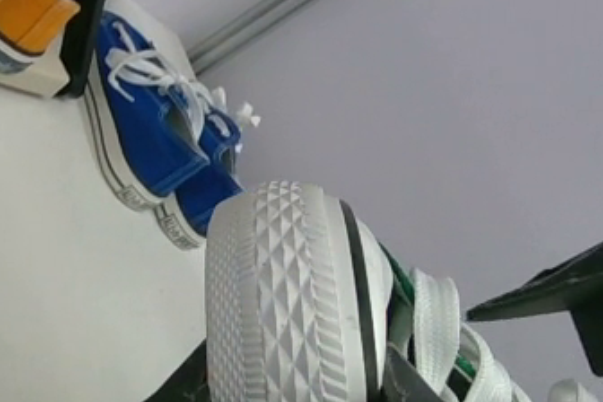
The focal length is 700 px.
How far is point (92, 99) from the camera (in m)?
0.608
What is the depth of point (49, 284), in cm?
45.2
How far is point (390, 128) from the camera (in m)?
0.883
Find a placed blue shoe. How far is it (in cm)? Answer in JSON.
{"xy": [185, 212], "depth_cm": 62.8}
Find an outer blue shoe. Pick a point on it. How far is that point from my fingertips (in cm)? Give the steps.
Where the fingertips would meet: pixel (300, 358), depth ≈ 14.9 cm
Outer blue shoe: pixel (149, 110), depth ≈ 60.0 cm
Forward = object depth - fingertip depth = 60.0 - 14.9 = 45.1 cm
Right of the fingertips ≈ -12.6 cm
Down from the fingertips ≈ -15.4 cm
Distance = sqrt(forward^2 + right^2 + down^2) = sqrt(45.1^2 + (-12.6)^2 + (-15.4)^2) = 49.3 cm
